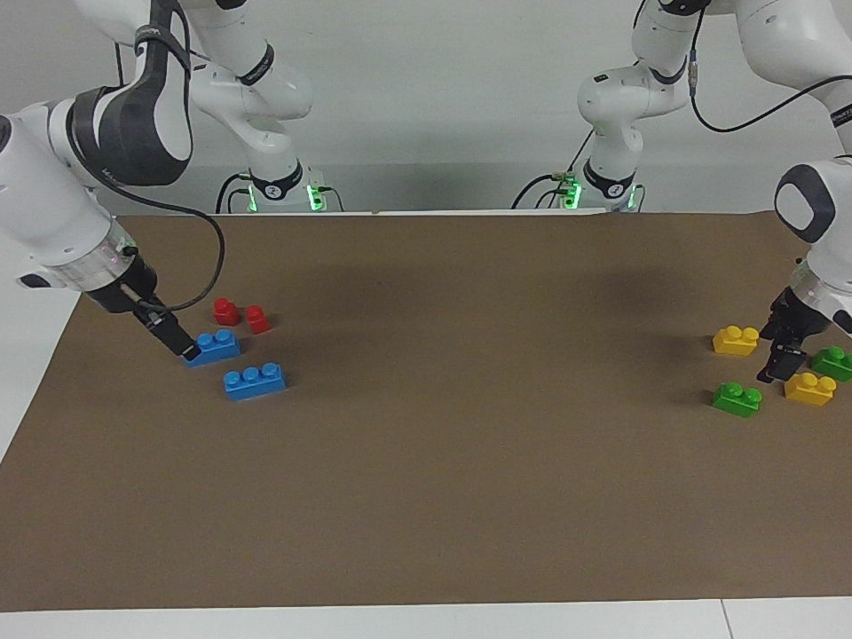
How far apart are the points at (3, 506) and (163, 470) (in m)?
0.236
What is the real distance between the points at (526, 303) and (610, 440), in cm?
31.6
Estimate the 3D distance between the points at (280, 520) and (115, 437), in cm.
32.9
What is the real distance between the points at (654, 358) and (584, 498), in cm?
31.2
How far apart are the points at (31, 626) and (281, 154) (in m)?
0.944
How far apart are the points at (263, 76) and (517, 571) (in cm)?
98.8
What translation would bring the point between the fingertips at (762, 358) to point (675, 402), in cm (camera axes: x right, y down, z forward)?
-10.9, 8.3, 8.0
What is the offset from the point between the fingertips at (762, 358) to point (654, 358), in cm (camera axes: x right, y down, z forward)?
-12.7, 0.8, 13.5
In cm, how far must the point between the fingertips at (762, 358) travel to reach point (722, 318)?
20.7
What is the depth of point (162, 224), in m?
1.209
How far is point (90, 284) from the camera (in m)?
0.602
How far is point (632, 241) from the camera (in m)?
1.202
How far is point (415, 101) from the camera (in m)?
1.700
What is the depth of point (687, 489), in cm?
88.5
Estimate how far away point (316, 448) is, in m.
0.920
